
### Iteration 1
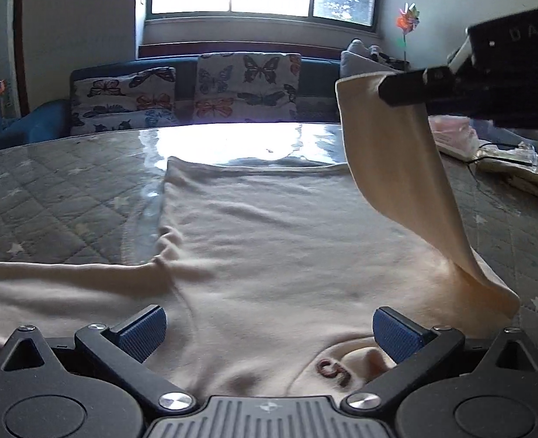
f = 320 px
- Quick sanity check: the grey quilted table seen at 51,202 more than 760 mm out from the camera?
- no
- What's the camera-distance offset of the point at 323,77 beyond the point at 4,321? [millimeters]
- 1722 mm
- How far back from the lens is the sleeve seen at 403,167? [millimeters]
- 189 mm
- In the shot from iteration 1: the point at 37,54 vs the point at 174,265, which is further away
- the point at 37,54

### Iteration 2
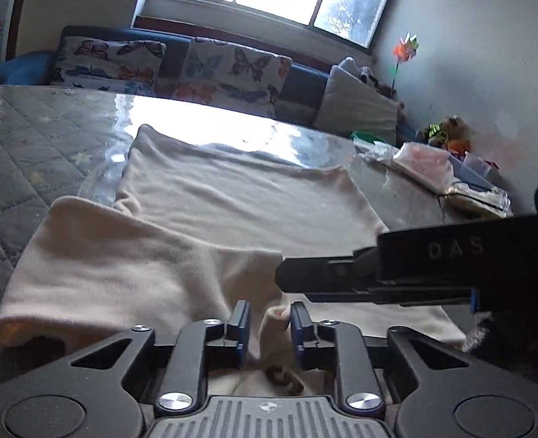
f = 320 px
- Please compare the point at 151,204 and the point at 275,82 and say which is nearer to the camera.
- the point at 151,204
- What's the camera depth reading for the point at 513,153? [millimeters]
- 1435 mm
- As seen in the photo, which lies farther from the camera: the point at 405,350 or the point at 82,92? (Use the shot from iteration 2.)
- the point at 82,92
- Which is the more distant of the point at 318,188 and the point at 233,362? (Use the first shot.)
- the point at 318,188
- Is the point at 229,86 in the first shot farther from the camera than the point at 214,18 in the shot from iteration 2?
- no
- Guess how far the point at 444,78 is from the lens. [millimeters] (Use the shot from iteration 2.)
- 1921 mm
